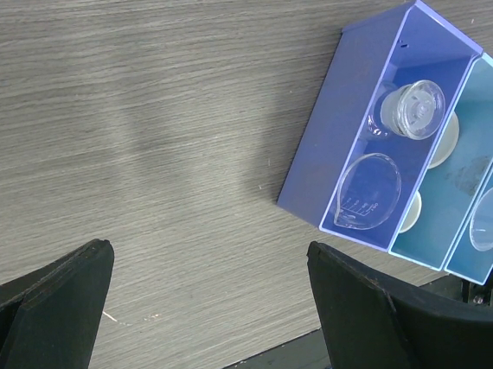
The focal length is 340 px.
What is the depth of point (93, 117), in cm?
24.0
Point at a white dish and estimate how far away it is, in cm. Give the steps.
Pixel: (450, 139)
Opposite edges: (437, 165), (458, 120)
Apparent size = √((458 - 437)² + (165 - 120)²) = 50 px
Actual size ≈ 4.5 cm
Distance from the camera = focal length · actual size / apparent size = 340 · 4.5 / 50 = 30.6 cm
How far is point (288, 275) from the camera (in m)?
0.34
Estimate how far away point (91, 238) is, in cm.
26.0
